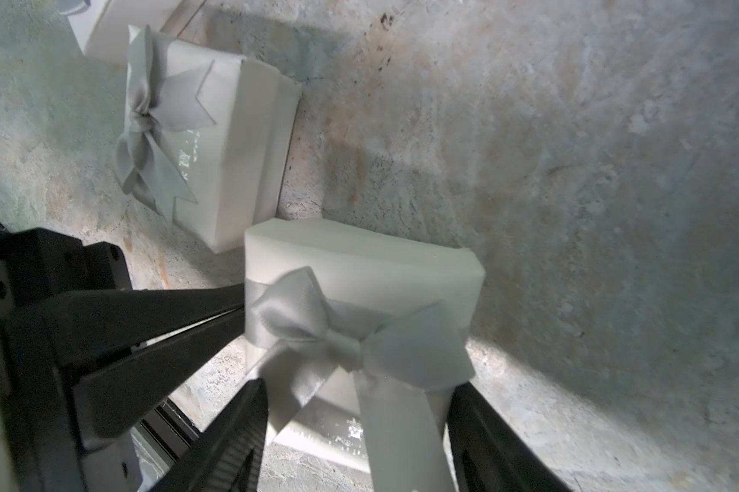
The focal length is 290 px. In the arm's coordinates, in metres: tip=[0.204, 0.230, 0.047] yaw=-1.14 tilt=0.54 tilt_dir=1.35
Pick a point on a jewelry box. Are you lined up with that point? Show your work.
Jewelry box: at (358, 260)
Where the gripper would land: (351, 396)
Gap right in the picture ≈ 0.001 m
Gap up in the picture ≈ 0.043 m
Picture right, in the arm's axes = (cos(yaw), sin(yaw)) = (cos(-1.14), sin(-1.14)) = (0.418, -0.909)
Picture up, in the arm's axes = (-sin(yaw), cos(yaw)) = (0.909, 0.418)
Move = gap right × picture right + gap up × picture up = 0.001 × (0.418, -0.909) + 0.043 × (0.909, 0.418) = (0.040, 0.017) m
New position = tip + move = (0.204, 0.230) + (0.040, 0.017) = (0.244, 0.247) m
Distance to move = √(0.040² + 0.017²) = 0.043 m
Lined up (within 0.02 m)? 0.043 ≥ 0.02, so no
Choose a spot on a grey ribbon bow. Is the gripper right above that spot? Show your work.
Grey ribbon bow: at (322, 334)
Where the gripper would land: (351, 396)
Gap right in the picture ≈ -0.008 m
Gap up in the picture ≈ 0.021 m
Picture right, in the arm's axes = (cos(yaw), sin(yaw)) = (cos(-1.14), sin(-1.14)) = (0.418, -0.909)
Picture up, in the arm's axes = (-sin(yaw), cos(yaw)) = (0.909, 0.418)
Move = gap right × picture right + gap up × picture up = -0.008 × (0.418, -0.909) + 0.021 × (0.909, 0.418) = (0.016, 0.016) m
New position = tip + move = (0.204, 0.230) + (0.016, 0.016) = (0.220, 0.246) m
Distance to move = √(0.016² + 0.016²) = 0.023 m
Lined up (within 0.02 m)? 0.023 ≥ 0.02, so no
